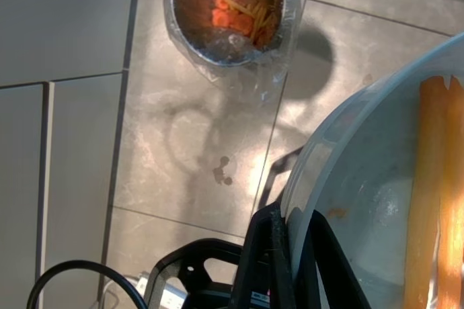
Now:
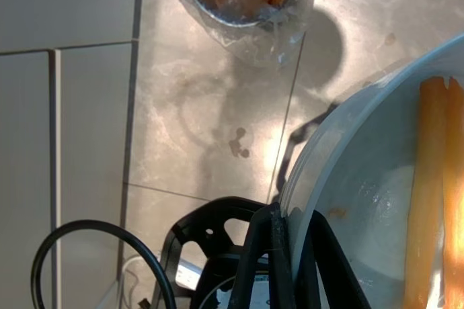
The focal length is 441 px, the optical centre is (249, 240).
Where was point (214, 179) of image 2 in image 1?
[197, 204]
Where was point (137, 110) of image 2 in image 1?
[124, 136]
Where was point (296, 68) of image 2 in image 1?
[278, 103]
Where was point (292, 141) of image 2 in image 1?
[274, 170]
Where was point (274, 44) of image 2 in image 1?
[257, 83]
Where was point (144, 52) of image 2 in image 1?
[133, 81]
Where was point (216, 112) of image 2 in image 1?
[201, 141]
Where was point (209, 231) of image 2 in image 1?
[190, 268]
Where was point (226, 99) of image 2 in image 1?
[211, 129]
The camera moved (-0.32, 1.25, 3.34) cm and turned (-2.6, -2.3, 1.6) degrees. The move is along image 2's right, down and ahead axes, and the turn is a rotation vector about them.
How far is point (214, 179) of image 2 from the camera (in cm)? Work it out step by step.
In image 1: (197, 204)
Lens distortion: small
Corrected for the turn = (197, 204) rotated by (2.6, 2.3, -1.6) degrees = (213, 185)
Disparity in y = 185 - 179 = 6 px, too small to triangulate
Depth: about 113.0 cm
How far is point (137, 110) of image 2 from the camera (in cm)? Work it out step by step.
In image 1: (124, 136)
Lens distortion: small
Corrected for the turn = (124, 136) rotated by (2.6, 2.3, -1.6) degrees = (138, 119)
Disparity in y = 119 - 110 = 9 px, too small to triangulate
Depth: about 106.7 cm
